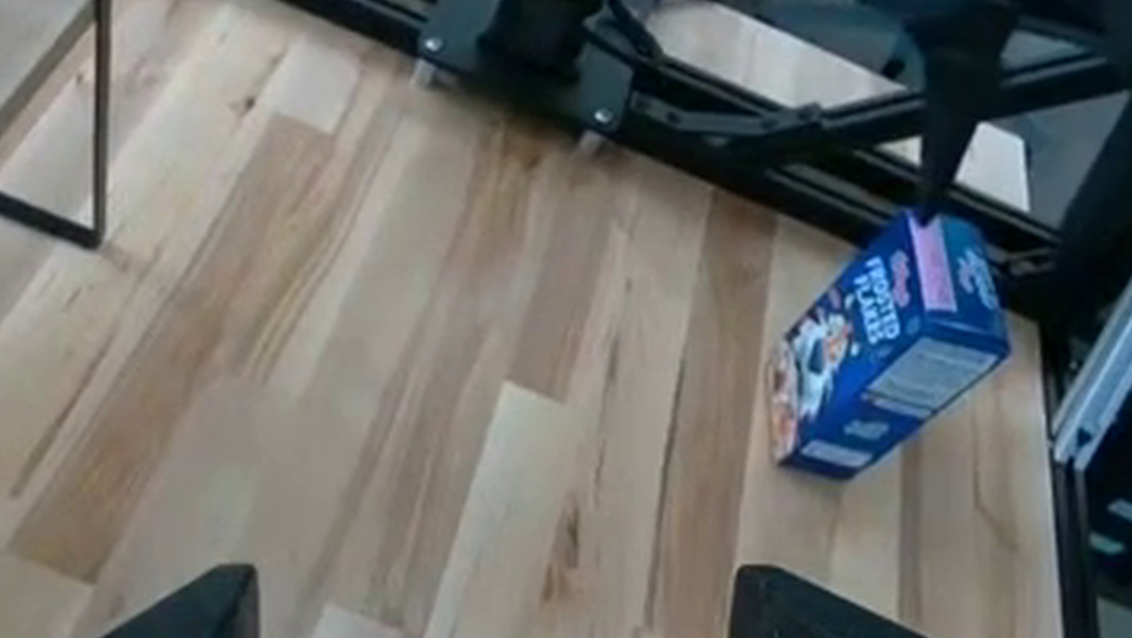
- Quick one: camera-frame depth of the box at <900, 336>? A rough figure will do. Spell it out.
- forty-five centimetres
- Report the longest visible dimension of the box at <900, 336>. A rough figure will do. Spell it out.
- fourteen centimetres
